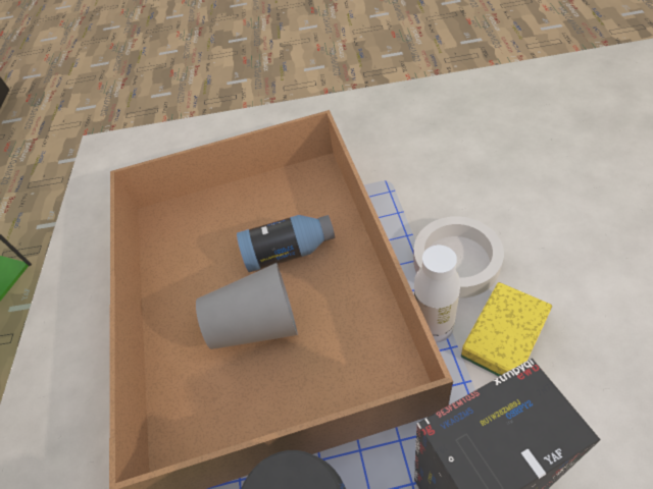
(1) Find the distance between the sponge at column 505, row 330 and the camera.
Solution: 50.2 centimetres
(2) Work out which of the bottle at column 438, row 290 and the surface at column 472, row 237 is closer to the camera.
Solution: the bottle at column 438, row 290
(3) How far away from the viewer does the surface at column 193, row 256 sit?
Solution: 64.0 centimetres
(4) what depth is the surface at column 380, row 142 at
Solution: 73.0 centimetres
(5) Judging by depth only, is the surface at column 493, row 401 nearer to the viewer than the surface at column 281, row 191?
Solution: yes
(6) From this vantage point, how far off is the surface at column 350, row 46?
Solution: 230.3 centimetres
(7) how far the surface at column 350, row 46 from the surface at column 493, row 401
Solution: 222.7 centimetres
